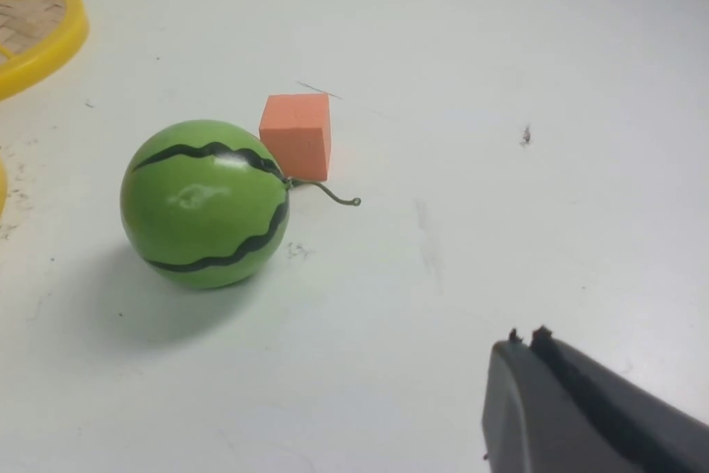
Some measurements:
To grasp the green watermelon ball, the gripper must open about 2.9 inches.
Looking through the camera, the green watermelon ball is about 10.0 inches away.
